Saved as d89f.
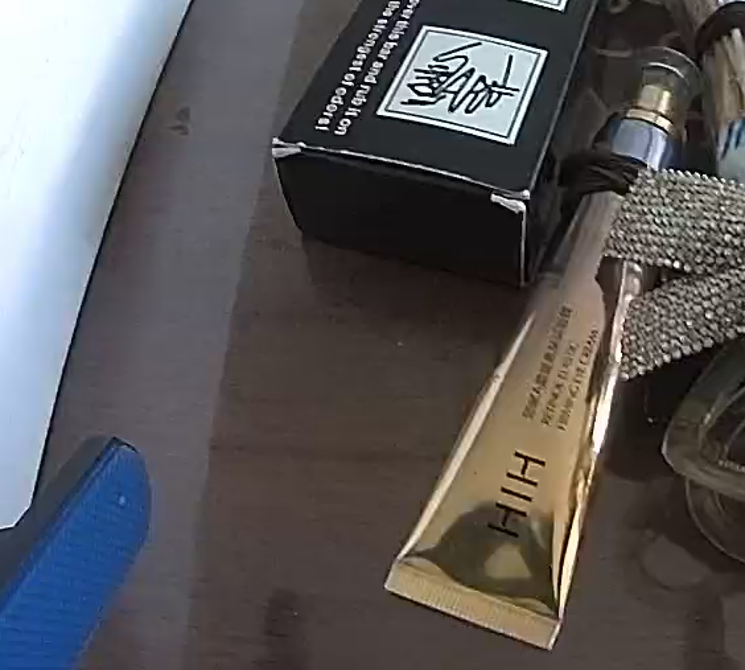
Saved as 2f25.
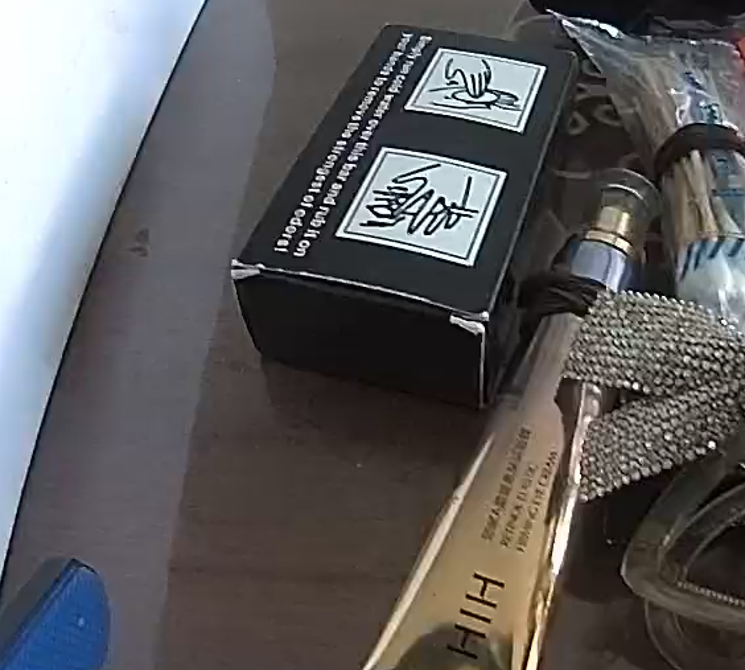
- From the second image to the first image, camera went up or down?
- Down.
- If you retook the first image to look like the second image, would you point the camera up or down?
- Up.
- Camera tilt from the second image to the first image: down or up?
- Down.
